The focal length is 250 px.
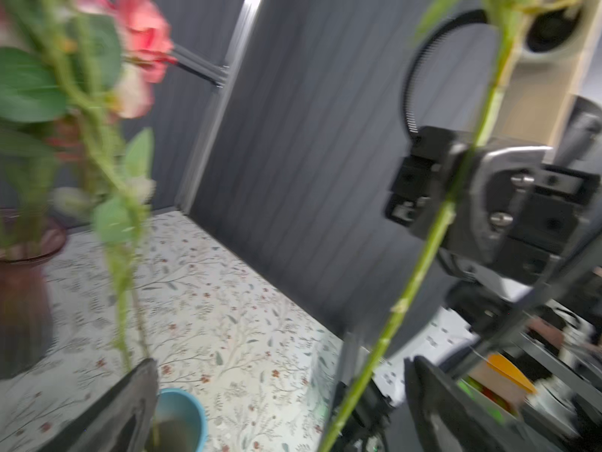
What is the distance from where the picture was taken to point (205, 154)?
86.2cm

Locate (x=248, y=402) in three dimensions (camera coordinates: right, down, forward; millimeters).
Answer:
(-105, 324, 490)

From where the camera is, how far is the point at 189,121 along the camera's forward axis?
760 millimetres

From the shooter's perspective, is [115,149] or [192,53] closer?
[115,149]

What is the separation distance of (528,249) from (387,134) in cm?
60.6

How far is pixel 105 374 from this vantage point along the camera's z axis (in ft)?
1.30

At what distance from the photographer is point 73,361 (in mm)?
386

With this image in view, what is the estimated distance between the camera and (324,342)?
74.0 cm

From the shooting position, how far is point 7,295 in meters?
0.28

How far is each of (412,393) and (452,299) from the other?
0.45 m

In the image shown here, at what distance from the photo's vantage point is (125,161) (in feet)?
0.52

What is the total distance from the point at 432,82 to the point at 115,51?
2.273 feet

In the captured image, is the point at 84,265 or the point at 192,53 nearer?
the point at 84,265

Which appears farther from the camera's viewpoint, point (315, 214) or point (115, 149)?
point (315, 214)

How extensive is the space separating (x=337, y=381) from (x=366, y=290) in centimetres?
26.2

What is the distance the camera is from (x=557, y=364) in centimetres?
64.5

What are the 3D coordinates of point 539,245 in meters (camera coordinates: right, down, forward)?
(0.128, 0.010, 0.146)
